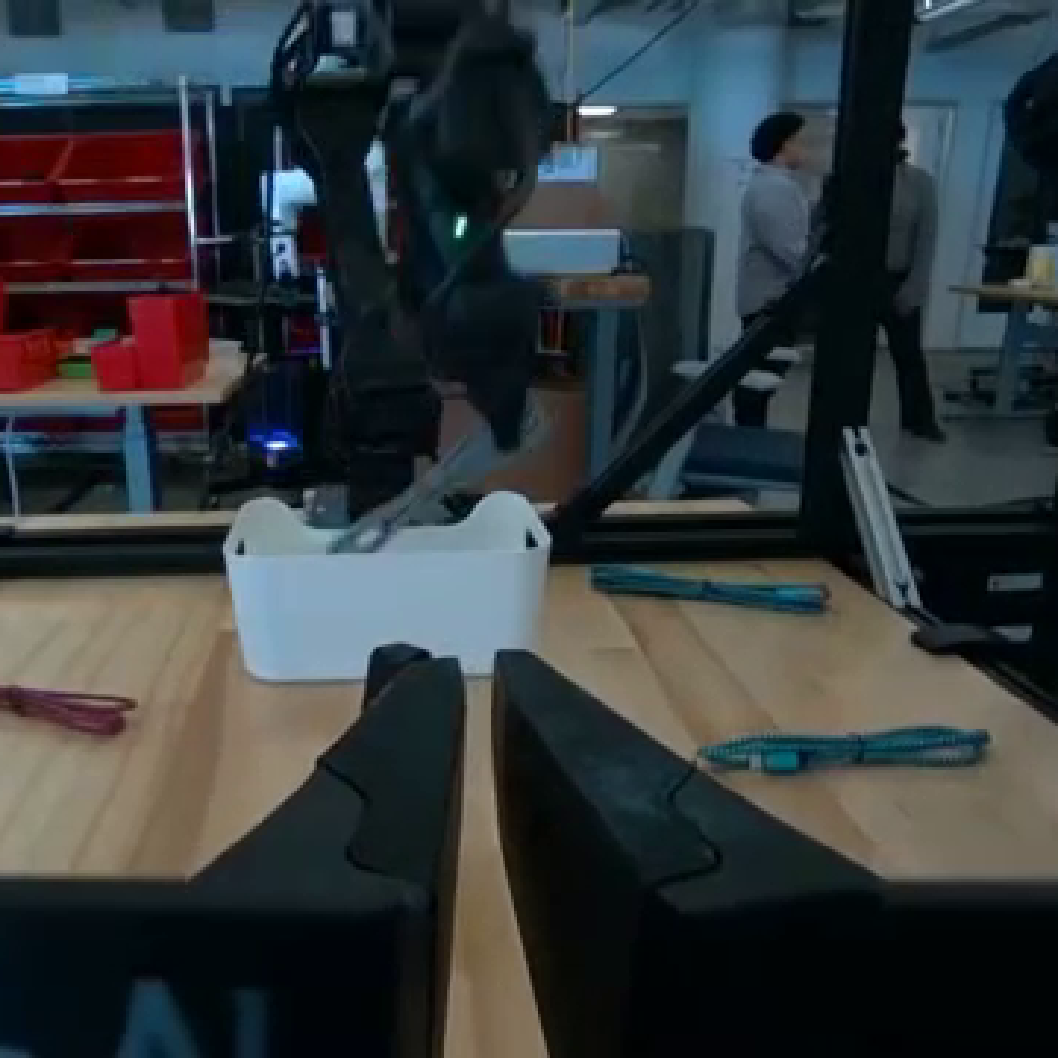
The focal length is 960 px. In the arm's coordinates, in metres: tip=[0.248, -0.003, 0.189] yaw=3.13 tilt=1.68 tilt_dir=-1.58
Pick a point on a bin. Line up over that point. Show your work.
Bin: at (383, 589)
Spot straight below the gripper: below the picture
Offset right in the picture ≈ -0.025 m
Offset up in the picture ≈ 0.427 m
Picture right, in the arm's axes = (cos(yaw), sin(yaw)) = (cos(3.13), sin(3.13)) = (-1.000, 0.012)
Picture up, in the arm's axes = (-sin(yaw), cos(yaw)) = (-0.012, -1.000)
Move = offset right × picture right + offset up × picture up = -0.025 × (-1.000, 0.012) + 0.427 × (-0.012, -1.000) = (0.020, -0.427) m
Goal = tip + move = (0.248, -0.003) + (0.020, -0.427) = (0.268, -0.430) m
Length of the move = √(0.020² + (-0.427)²) = 0.427 m
Lined up before moving (within 0.02 m)? 0.427 ≥ 0.02, so no
